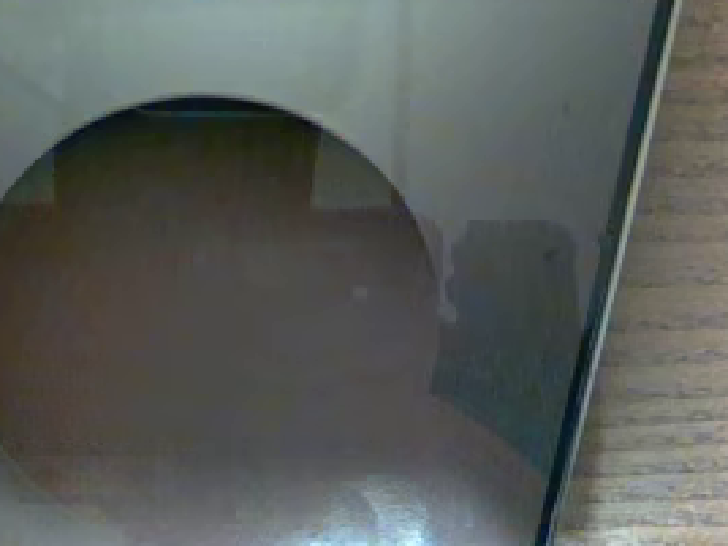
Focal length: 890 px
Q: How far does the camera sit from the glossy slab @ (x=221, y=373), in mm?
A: Estimated at 94 mm.
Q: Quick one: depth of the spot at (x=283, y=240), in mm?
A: It's 91 mm away.
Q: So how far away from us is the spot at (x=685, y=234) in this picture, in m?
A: Its depth is about 0.104 m.
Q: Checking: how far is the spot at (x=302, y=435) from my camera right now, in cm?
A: Somewhere near 9.8 cm.
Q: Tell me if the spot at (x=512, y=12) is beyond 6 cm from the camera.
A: yes
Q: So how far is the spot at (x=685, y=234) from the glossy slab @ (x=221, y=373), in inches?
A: Roughly 2.1 in in a straight line.
